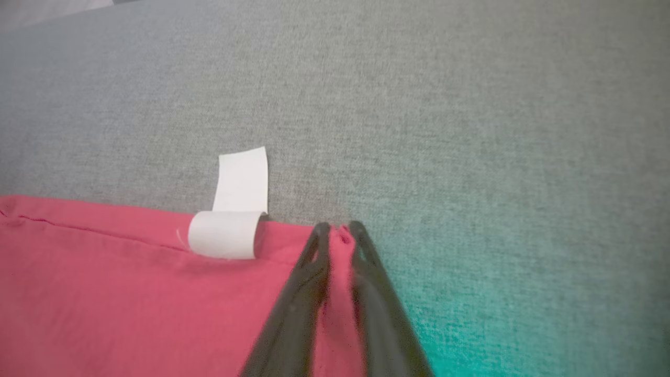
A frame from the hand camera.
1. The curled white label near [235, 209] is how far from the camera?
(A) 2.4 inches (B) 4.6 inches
(B)
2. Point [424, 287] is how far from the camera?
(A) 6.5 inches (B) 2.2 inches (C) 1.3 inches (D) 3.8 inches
(D)
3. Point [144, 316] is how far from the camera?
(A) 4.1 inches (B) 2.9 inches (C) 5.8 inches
(A)
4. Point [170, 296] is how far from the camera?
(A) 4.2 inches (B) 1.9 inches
(A)
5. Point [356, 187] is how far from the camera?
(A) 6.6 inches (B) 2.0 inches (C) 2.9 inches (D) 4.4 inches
(D)
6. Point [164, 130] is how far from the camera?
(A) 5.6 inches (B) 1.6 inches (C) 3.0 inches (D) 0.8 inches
(A)
